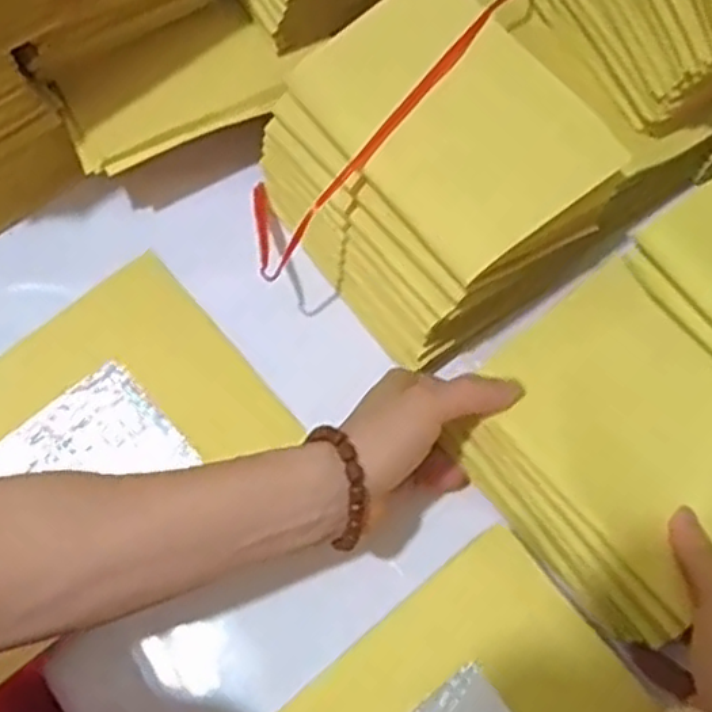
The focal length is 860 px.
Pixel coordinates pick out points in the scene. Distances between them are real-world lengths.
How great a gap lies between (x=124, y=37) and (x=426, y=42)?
0.593ft

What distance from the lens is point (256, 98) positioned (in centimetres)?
52.3

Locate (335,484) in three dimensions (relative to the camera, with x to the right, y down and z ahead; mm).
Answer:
(-9, 58, 384)

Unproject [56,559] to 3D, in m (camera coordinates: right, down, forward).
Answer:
(-0.116, 0.079, 0.328)

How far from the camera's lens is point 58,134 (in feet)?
1.72

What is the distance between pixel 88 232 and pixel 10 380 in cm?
10.9

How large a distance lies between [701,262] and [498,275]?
12.2cm

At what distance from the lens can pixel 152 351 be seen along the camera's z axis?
21.64 inches

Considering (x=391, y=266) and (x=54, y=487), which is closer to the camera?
(x=54, y=487)

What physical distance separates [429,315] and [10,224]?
28.3cm

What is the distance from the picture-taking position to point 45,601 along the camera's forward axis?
13.00 inches

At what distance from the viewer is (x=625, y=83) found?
19.74 inches

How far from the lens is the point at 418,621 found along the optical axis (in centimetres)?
42.5

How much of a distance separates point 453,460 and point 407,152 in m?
0.17

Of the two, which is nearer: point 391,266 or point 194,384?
point 391,266

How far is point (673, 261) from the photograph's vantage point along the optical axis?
48.5 cm

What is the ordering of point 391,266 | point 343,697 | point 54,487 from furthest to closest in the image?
1. point 391,266
2. point 343,697
3. point 54,487

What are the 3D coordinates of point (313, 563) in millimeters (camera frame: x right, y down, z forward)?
(-25, 121, 499)

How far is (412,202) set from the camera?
46.8cm

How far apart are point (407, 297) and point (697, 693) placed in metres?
0.24

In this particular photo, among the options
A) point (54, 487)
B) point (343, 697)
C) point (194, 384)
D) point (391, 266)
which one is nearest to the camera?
point (54, 487)

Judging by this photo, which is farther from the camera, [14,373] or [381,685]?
[14,373]

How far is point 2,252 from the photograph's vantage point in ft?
1.81
